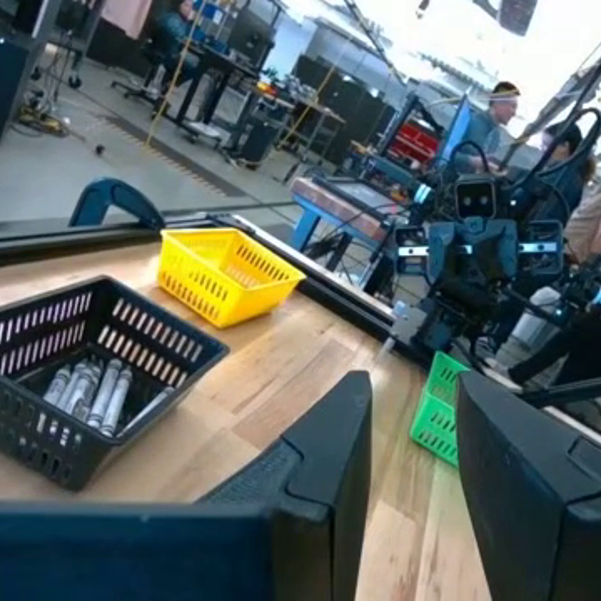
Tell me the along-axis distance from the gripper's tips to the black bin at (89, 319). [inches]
10.7 inches
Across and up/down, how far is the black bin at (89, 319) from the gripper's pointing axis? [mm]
left: 218 millimeters, then down: 90 millimeters
